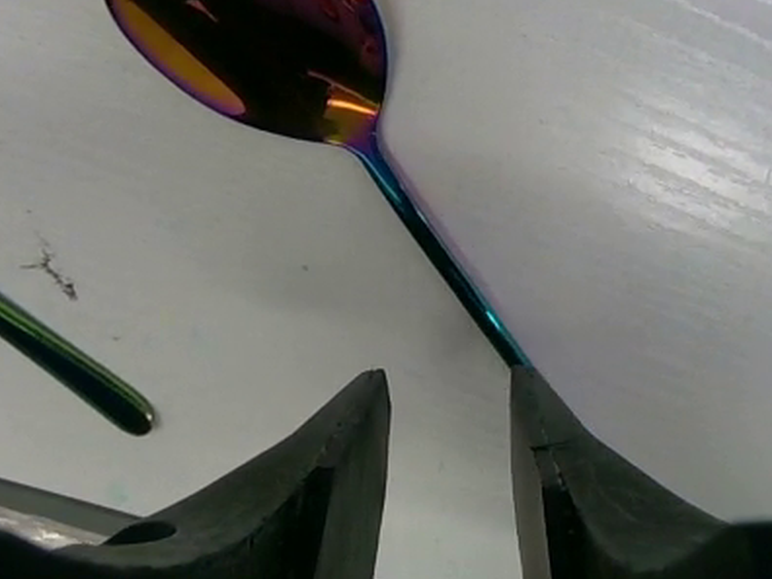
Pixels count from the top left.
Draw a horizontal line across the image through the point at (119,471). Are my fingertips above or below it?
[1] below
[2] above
2
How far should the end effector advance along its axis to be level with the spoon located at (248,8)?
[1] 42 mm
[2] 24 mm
1
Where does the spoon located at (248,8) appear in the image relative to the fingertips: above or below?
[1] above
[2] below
1
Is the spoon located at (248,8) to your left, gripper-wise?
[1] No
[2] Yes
2
